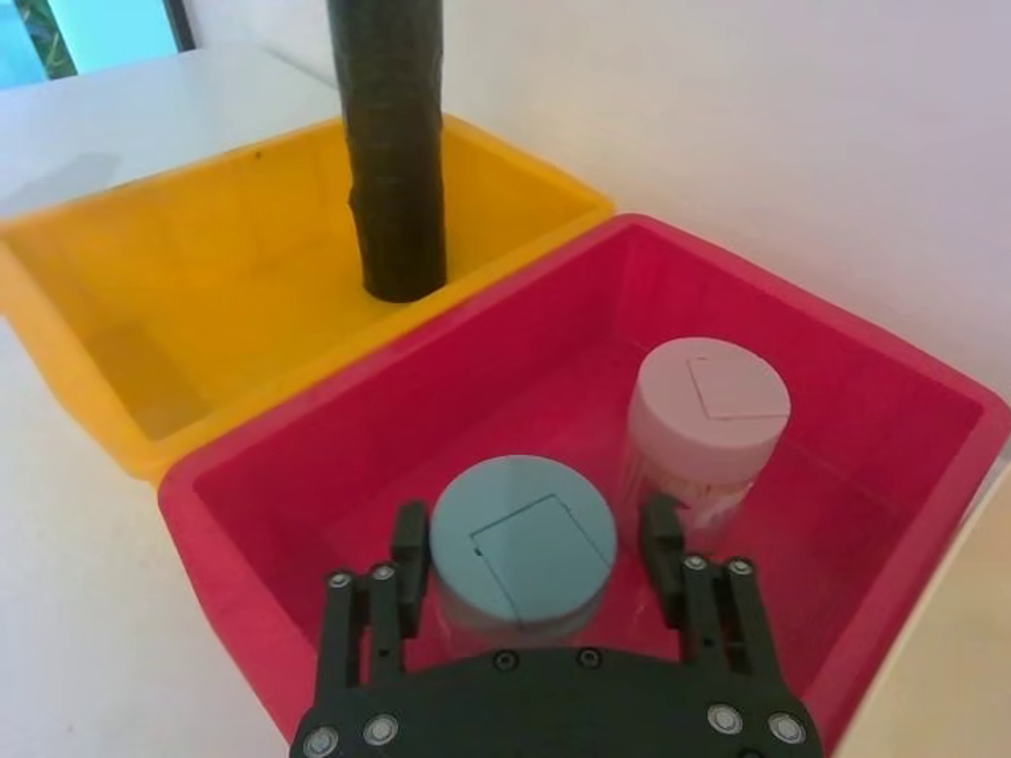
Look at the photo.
At which pixel can you see a blue-lidded jar, and how far away, in inches?
Answer: (522, 536), 6.4 inches
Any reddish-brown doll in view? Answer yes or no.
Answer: No
Camera distance of the pink-lidded jar (inches)?
Answer: The camera is 7.9 inches from the pink-lidded jar.
